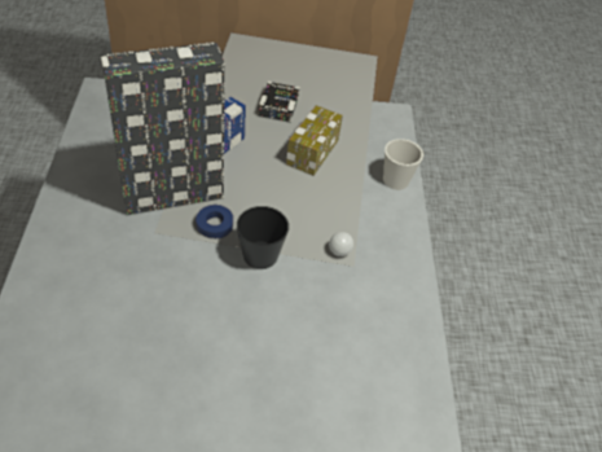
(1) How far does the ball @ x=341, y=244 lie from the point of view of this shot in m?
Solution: Roughly 1.14 metres from the viewpoint.
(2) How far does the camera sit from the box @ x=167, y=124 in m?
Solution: Looks like 1.06 metres.
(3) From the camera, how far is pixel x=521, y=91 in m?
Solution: 2.60 metres, roughly.
